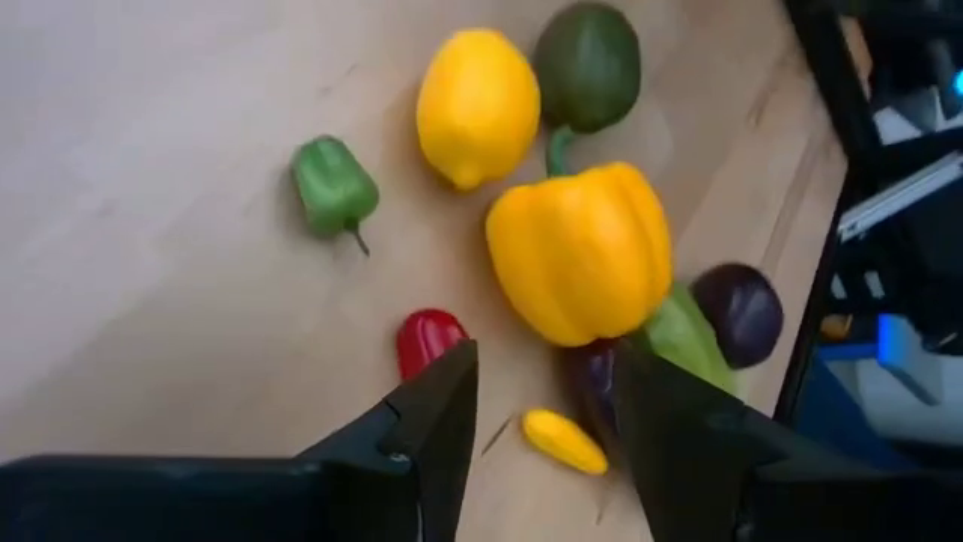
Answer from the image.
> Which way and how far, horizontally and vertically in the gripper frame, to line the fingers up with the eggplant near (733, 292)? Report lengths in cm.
It's 14.3 cm right and 5.7 cm down.
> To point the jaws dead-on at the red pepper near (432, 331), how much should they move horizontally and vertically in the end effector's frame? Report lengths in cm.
You'd move 3.2 cm left and 3.6 cm down.
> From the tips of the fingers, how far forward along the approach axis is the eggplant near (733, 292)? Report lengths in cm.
Estimated 18.4 cm.
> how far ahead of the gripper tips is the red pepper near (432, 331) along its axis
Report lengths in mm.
Around 86 mm forward.
